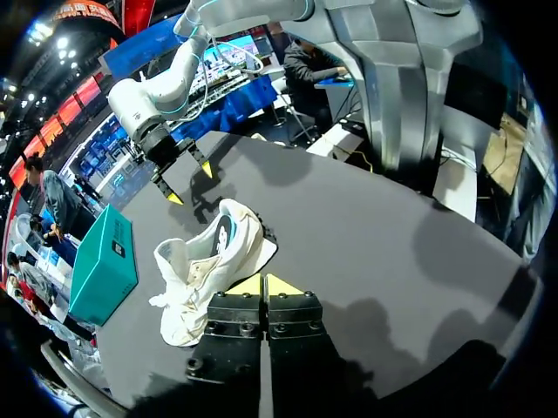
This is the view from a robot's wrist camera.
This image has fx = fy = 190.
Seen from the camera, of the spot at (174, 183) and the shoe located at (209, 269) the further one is the spot at (174, 183).
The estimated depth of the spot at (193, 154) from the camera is 38.3 cm.
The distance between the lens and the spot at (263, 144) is 60.5 cm.
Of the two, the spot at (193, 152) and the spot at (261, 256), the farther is the spot at (193, 152).
